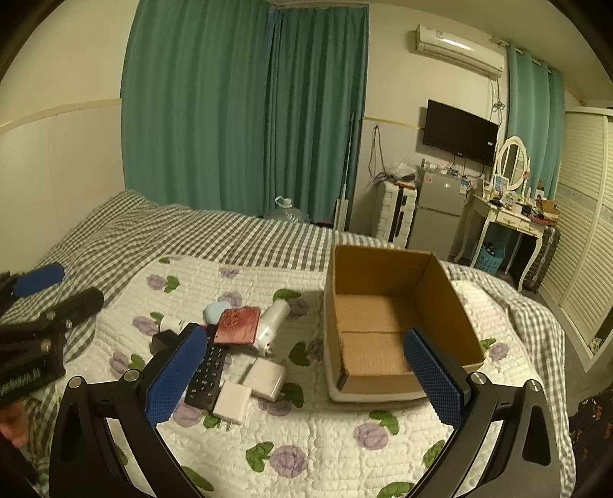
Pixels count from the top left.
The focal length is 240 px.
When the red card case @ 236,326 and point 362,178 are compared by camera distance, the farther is point 362,178.
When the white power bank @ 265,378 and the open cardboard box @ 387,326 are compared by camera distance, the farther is the open cardboard box.
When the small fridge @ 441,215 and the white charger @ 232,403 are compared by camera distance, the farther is the small fridge.
